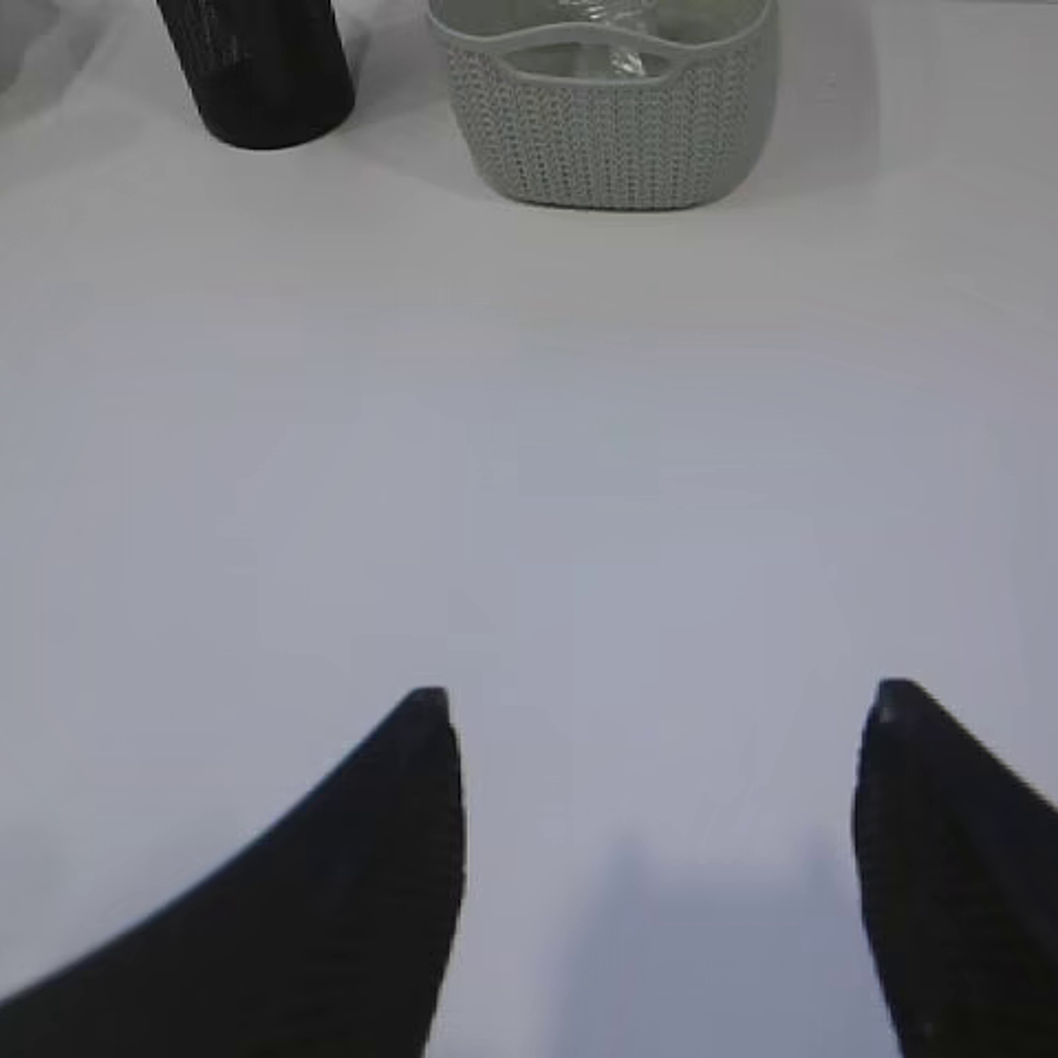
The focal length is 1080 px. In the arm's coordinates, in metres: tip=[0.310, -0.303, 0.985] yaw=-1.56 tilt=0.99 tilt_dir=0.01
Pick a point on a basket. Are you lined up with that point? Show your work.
Basket: pixel (671, 137)
Spot straight below the gripper: (635, 997)
Error right in the image ≈ 0.016 m
Error up in the image ≈ 0.343 m
Image right, in the arm's axes = (cos(yaw), sin(yaw)) = (cos(-1.56), sin(-1.56)) = (0.011, -1.000)
Image up, in the arm's axes = (-sin(yaw), cos(yaw)) = (1.000, 0.011)
Move = error right × image right + error up × image up = 0.016 × (0.011, -1.000) + 0.343 × (1.000, 0.011) = (0.343, -0.012) m
New position = tip + move = (0.310, -0.303) + (0.343, -0.012) = (0.653, -0.315) m
Length of the move = √(0.343² + (-0.012)²) = 0.343 m
Lined up (within 0.02 m)? 0.343 ≥ 0.02, so no
